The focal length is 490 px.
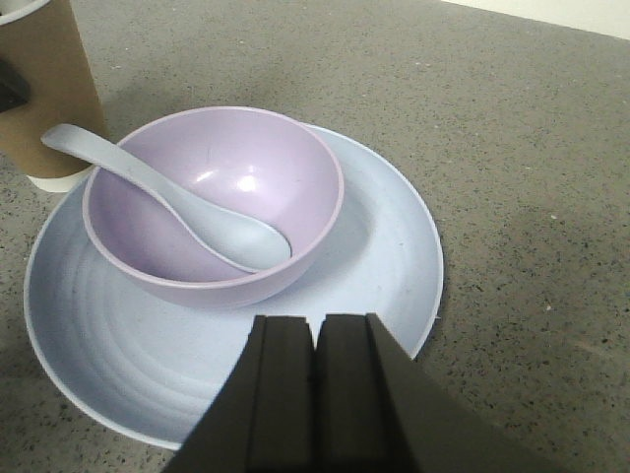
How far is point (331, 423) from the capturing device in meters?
0.079

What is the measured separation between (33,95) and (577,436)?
327 millimetres

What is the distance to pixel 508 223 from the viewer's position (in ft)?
1.064

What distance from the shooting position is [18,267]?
292 mm

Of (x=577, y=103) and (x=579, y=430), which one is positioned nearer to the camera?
(x=579, y=430)

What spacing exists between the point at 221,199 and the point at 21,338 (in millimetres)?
134

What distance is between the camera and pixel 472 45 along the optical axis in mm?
483

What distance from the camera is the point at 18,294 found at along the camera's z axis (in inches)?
11.01

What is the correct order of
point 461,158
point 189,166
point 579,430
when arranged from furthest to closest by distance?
point 461,158 → point 189,166 → point 579,430

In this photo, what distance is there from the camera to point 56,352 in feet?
0.759

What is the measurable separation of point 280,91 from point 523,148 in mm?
203

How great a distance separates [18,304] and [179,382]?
0.111 meters

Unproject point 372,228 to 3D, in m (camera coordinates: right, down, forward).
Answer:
(0.036, 0.005, 0.305)

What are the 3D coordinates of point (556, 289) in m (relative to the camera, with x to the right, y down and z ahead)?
(0.144, 0.041, 0.291)

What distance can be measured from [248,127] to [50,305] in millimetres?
148

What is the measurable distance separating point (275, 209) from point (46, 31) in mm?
153

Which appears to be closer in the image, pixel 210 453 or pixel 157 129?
pixel 210 453

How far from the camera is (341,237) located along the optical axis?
0.303m

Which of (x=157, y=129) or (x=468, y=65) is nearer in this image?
(x=157, y=129)

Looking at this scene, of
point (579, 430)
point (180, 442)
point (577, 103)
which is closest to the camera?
point (180, 442)

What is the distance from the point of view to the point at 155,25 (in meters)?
0.490

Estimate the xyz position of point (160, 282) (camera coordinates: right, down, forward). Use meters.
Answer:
(-0.067, 0.027, 0.213)

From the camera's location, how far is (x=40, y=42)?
0.244m
